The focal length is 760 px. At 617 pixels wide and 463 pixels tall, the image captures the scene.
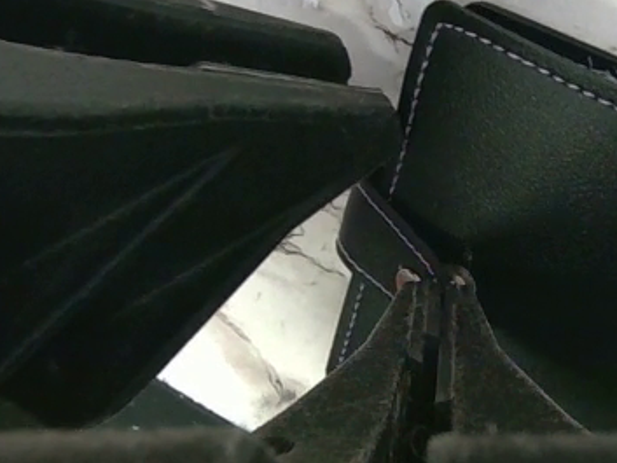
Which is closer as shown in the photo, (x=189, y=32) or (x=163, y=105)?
(x=163, y=105)

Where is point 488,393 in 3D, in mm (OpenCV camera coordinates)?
(21, 19, 88)

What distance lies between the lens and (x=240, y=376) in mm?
250

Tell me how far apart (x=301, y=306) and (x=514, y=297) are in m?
0.081

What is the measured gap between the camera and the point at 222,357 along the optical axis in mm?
252

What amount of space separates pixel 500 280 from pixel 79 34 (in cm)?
8.8

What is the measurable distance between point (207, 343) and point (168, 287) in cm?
11.9

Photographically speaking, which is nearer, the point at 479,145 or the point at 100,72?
the point at 100,72

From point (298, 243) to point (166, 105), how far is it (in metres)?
0.102

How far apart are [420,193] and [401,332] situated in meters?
0.049

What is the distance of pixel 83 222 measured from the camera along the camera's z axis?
120 mm

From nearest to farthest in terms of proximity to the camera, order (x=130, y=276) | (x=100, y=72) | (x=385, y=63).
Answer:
(x=100, y=72), (x=130, y=276), (x=385, y=63)

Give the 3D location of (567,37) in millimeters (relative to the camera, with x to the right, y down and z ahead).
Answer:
(49, -37, 137)

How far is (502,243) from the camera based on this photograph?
0.147m

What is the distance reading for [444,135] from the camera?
5.82 inches

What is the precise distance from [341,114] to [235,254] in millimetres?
31

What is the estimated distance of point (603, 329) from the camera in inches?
5.51

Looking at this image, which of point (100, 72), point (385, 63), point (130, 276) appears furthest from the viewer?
point (385, 63)

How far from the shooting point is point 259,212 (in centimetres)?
13.7

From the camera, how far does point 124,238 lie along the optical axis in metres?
0.125

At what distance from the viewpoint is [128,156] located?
11.6 cm

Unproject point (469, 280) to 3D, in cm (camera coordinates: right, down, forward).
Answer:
(3.2, 1.0, 14.9)
